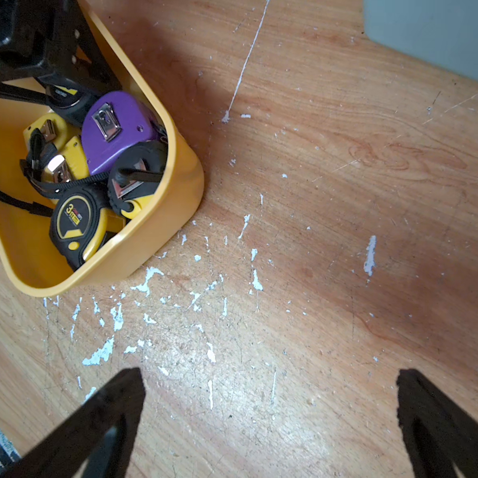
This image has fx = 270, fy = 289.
quick one: wrist camera frame, up or down for the fingers to point at the purple tape measure at x=121, y=123 up
Which direction, left or right, aligns the end effector with the black tape measure at x=84, y=220? left
What's the horizontal offset of the purple tape measure at x=121, y=123 from the tool tip in this view in cm? Just the number. Use signs: + is right. -12.7
What distance along the pointing axis separates the jaws from the black tape measure at x=84, y=220 in cm? Just the number. 13.5
How far away along the pointing direction is the purple tape measure at x=121, y=123 from the gripper fingertips in cm? Just the number. 16.9
